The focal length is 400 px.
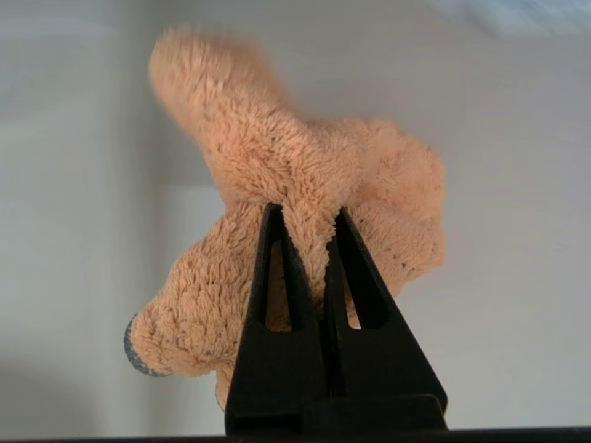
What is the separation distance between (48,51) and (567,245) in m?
0.397

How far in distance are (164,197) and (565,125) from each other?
0.313 meters

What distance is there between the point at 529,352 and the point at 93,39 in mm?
394

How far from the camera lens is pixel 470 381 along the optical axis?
31.2cm

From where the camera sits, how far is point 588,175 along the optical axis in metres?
0.306

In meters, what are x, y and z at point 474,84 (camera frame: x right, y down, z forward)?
(0.135, -0.103, 0.303)

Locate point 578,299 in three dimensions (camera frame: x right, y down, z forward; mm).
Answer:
(215, 60, 308)

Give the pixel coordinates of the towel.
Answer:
[282, 167]

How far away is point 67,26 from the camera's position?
0.257 m

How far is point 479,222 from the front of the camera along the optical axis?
30.8 cm

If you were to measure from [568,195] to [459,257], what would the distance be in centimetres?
9.3

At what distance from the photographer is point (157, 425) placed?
1.033 feet

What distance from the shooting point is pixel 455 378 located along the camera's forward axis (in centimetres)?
31.1

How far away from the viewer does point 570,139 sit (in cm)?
30.5

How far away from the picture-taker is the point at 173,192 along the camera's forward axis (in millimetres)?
312
